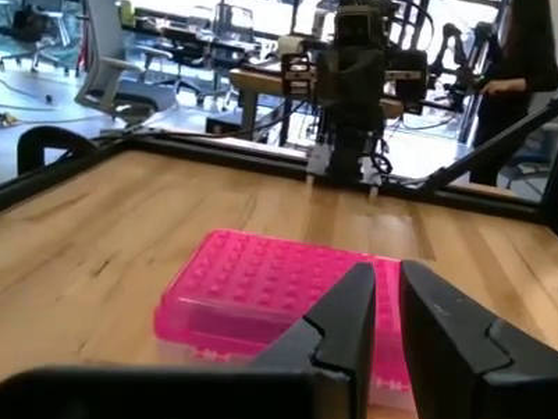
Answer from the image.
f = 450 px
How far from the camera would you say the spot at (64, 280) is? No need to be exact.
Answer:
About 42 cm.
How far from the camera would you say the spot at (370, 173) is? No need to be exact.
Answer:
About 76 cm.
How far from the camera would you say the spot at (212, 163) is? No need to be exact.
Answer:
About 78 cm.
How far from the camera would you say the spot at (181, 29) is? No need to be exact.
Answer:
About 401 cm.
